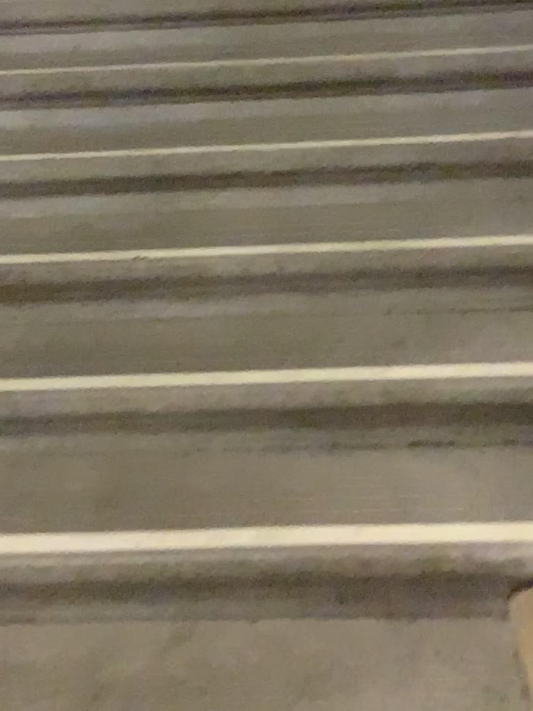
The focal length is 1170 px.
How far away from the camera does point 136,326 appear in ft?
8.08

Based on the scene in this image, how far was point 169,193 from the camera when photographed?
8.97 feet

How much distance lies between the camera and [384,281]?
2509mm

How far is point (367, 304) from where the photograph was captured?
248 centimetres

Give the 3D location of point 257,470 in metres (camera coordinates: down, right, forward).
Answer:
(0.21, -0.02, 2.20)

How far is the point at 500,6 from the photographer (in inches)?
125

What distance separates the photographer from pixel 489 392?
2.23 m

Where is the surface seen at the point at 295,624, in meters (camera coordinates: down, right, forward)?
(0.45, 0.05, 2.06)

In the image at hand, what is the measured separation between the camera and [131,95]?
2.98 m

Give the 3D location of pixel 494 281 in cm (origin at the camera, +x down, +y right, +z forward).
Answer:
(-16, 49, 249)

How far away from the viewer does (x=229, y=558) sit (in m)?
2.06

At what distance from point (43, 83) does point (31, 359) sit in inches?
37.6

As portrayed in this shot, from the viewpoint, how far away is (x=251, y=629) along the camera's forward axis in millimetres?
2051
